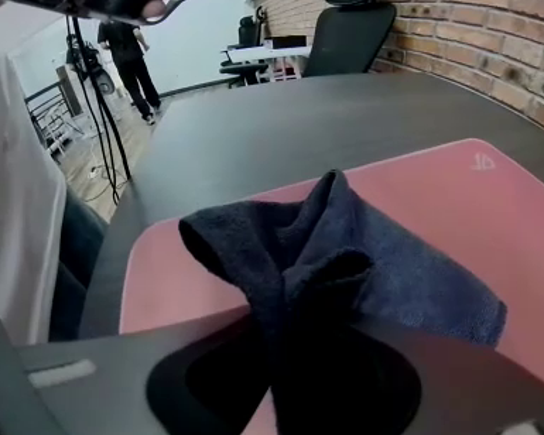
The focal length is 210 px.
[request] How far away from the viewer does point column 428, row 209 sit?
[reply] About 15.5 cm
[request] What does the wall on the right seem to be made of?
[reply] Tan brick
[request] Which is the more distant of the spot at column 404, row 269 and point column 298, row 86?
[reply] Point column 298, row 86
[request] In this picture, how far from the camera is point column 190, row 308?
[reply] About 13.1 cm
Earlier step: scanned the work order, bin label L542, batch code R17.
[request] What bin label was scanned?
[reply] The bin label scanned was L542.
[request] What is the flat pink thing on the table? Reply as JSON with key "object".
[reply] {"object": "mat"}
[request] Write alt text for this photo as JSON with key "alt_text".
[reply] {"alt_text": "A gripper at a crumpled dark blue cloth on a pink mat, with a dark table, an office chair and a person in the background."}
